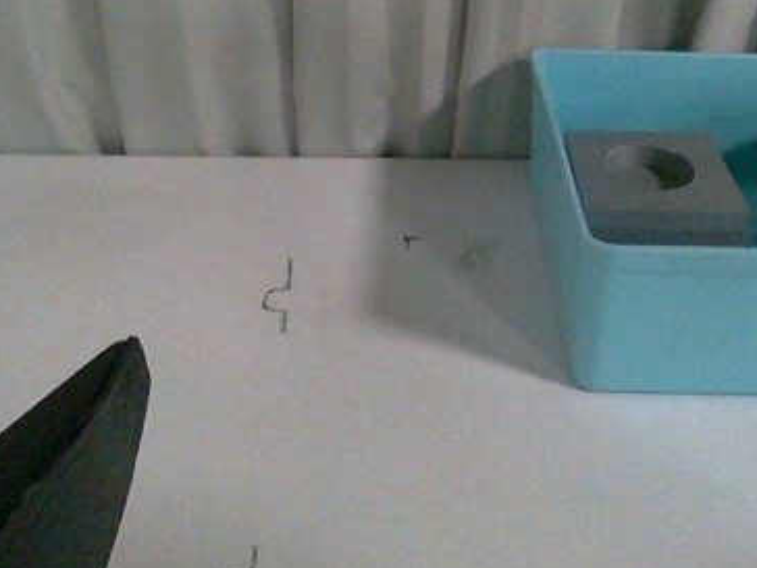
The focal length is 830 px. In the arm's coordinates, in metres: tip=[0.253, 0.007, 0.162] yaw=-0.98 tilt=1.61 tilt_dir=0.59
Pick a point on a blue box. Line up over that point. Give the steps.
Blue box: at (699, 319)
Where the gripper would land: below the picture
Error right in the picture: about 0.153 m
Error up in the picture: about 0.251 m
Picture right, in the arm's axes = (cos(yaw), sin(yaw)) = (cos(-0.98), sin(-0.98)) = (0.557, -0.830)
Picture up, in the arm's axes = (-sin(yaw), cos(yaw)) = (0.830, 0.557)
Move = error right * picture right + error up * picture up = 0.153 * (0.557, -0.830) + 0.251 * (0.830, 0.557) = (0.294, 0.013) m
Target = tip + move = (0.253, 0.007) + (0.294, 0.013) = (0.547, 0.020) m
Distance to move = sqrt(0.294^2 + 0.013^2) = 0.294 m
Lined up to begin with (within 0.02 m)? 0.294 >= 0.02, so no
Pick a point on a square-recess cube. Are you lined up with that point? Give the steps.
Square-recess cube: at (654, 188)
Where the gripper would land: below the picture
Error right in the picture: about 0.149 m
Error up in the picture: about 0.337 m
Picture right, in the arm's axes = (cos(yaw), sin(yaw)) = (cos(-0.98), sin(-0.98)) = (0.557, -0.830)
Picture up, in the arm's axes = (-sin(yaw), cos(yaw)) = (0.830, 0.557)
Move = error right * picture right + error up * picture up = 0.149 * (0.557, -0.830) + 0.337 * (0.830, 0.557) = (0.363, 0.064) m
Target = tip + move = (0.253, 0.007) + (0.363, 0.064) = (0.616, 0.071) m
Distance to move = sqrt(0.363^2 + 0.064^2) = 0.369 m
Lined up (within 0.02 m)? 0.369 >= 0.02, so no
